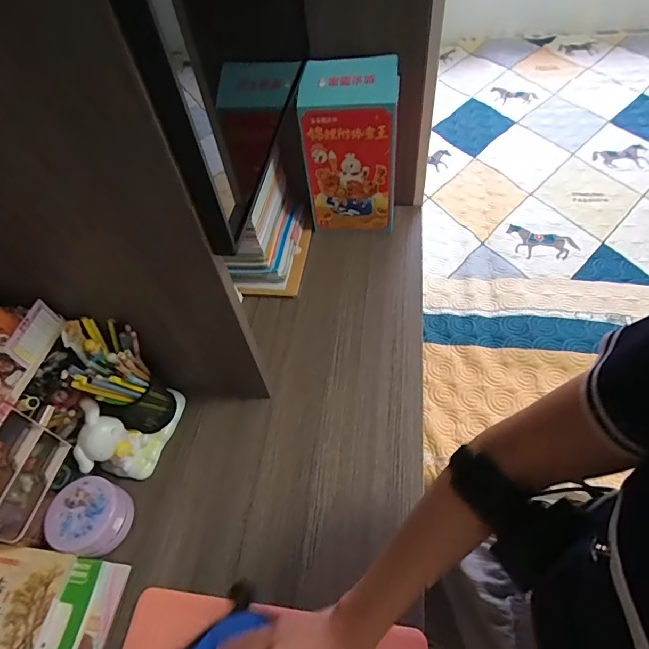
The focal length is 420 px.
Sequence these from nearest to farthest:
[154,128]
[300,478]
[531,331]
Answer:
[154,128]
[300,478]
[531,331]

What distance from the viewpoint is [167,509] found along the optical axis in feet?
1.789

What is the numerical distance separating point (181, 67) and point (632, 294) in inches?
42.46

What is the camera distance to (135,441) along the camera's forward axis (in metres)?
0.565

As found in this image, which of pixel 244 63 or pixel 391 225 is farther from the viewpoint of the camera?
pixel 391 225

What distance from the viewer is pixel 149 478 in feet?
1.858

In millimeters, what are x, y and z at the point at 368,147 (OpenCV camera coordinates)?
(71, -283, 674)

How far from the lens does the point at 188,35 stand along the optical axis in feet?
2.143

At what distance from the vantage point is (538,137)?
56.76 inches

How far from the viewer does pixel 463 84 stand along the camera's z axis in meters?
1.687

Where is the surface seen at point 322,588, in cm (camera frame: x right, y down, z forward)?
(-0.2, 29.9, 47.7)

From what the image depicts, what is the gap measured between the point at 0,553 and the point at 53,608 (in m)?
0.090

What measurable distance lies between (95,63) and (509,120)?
1602 millimetres

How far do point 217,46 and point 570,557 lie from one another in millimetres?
774

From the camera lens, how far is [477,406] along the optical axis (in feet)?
2.906

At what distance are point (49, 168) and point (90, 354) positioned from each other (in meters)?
0.237

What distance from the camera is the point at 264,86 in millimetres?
660

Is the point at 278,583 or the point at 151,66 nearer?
the point at 151,66

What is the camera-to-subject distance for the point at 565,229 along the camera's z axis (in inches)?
45.12

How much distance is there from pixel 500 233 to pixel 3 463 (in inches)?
45.66

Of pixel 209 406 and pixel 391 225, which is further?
pixel 391 225

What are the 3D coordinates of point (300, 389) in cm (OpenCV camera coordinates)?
(-3.7, 9.8, 63.5)

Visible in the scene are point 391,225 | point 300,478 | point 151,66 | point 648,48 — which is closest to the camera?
point 151,66
